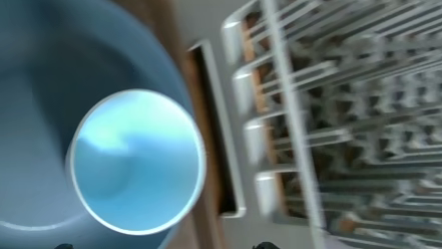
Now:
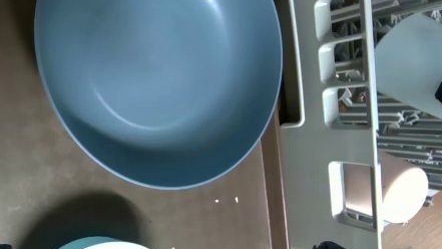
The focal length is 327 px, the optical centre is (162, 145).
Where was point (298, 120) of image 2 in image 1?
[235, 210]
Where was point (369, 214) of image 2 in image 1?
out of view
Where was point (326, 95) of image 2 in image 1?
[259, 181]
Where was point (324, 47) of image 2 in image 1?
[250, 125]
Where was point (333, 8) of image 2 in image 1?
[257, 81]
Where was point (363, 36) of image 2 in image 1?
[285, 112]
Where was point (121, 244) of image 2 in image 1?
out of view
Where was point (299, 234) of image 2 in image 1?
out of view
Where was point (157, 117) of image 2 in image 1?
[47, 215]
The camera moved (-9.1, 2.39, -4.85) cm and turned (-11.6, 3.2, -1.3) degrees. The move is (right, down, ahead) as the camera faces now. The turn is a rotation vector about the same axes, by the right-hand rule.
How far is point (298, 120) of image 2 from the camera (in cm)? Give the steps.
In image 1: (235, 210)
Lens distortion: small
Without the rotation = (235, 210) rotated by (11.6, -3.2, 1.3) degrees = (214, 144)
Shift in x = 214 − 298 = -84 px
Pixels from centre = 214 − 162 = 52 px
Depth = (focal length × move right − pixels from centre × move ahead) / shift = (327 × (-9.1) − 52 × (-4.85)) / (-84) = (-2975.7 − (-252.2)) / (-84) = -2723.5 / (-84) = 32.4 cm
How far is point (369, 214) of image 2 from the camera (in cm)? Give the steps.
In image 1: out of view, so can't triangulate
Depth by eye ≈ 29.8 cm
